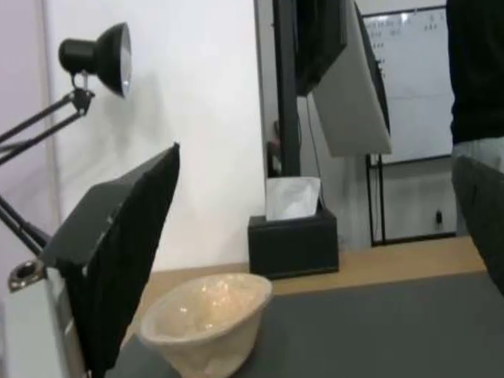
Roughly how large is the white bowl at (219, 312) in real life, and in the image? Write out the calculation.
Real size ≈ 18.1 cm
Edges: (170, 363), (254, 276)
Size in the image = √((254 − 170)² + (363 − 276)²) = 121 px
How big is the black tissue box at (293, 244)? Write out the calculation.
Real size ≈ 19.4 cm
Edges: (249, 249), (337, 240)
Size in the image = √((337 − 249)² + (249 − 240)²) = 88 px
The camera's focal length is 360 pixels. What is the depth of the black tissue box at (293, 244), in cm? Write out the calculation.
Depth = focal length × real size / size in the image = 360 × 19.4 / 88 = 79.4 cm
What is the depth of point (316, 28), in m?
0.96
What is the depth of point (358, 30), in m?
1.84
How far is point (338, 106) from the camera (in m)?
2.12
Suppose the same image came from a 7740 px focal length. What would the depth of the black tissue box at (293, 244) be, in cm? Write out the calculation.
Depth = focal length × real size / size in the image = 7740 × 19.4 / 88 = 1706.3 cm
